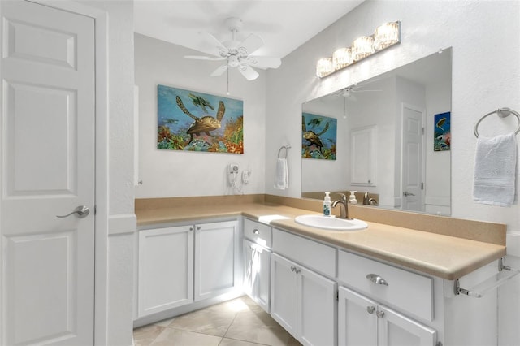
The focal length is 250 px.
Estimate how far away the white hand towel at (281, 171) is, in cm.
274.9
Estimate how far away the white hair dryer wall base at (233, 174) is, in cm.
297.5
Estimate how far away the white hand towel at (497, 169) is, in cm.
117.4
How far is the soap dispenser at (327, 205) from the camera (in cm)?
202.0
